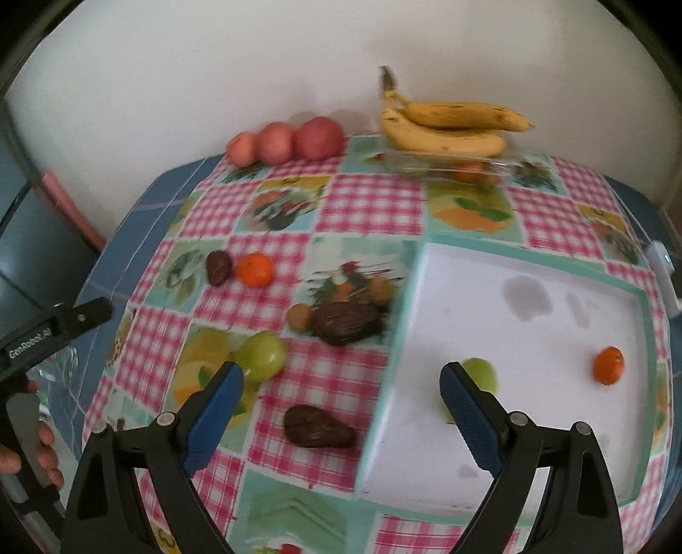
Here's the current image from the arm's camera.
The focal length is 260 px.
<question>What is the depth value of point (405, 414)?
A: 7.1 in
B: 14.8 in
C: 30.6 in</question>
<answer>A</answer>
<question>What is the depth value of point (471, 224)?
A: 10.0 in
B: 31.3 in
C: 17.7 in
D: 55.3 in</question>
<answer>A</answer>
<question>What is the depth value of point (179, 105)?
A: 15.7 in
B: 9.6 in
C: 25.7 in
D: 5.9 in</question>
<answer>A</answer>
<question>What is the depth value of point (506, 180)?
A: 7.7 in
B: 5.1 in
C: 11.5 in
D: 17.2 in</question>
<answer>C</answer>
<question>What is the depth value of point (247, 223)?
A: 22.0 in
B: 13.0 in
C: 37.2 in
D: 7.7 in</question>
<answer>B</answer>
